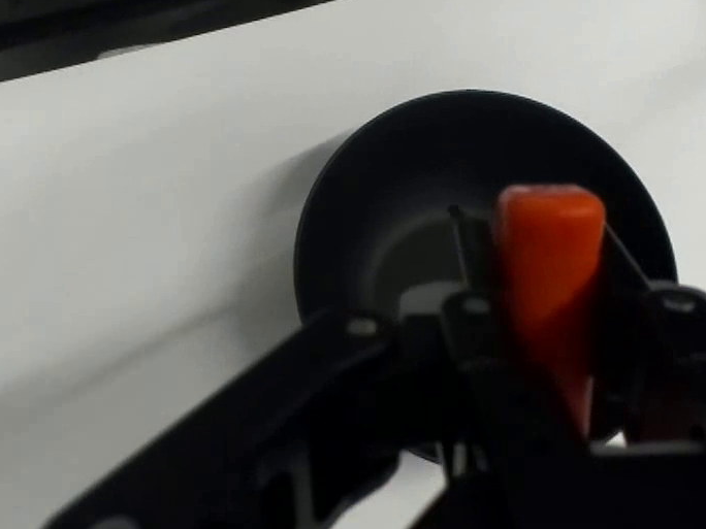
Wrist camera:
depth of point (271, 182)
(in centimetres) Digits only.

41.7

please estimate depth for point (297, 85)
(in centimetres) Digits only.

44.0

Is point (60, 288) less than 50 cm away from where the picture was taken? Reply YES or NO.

YES.

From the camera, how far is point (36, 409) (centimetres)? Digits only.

35.8

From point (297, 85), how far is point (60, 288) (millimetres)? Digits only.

170

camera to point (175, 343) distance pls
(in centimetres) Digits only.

37.9

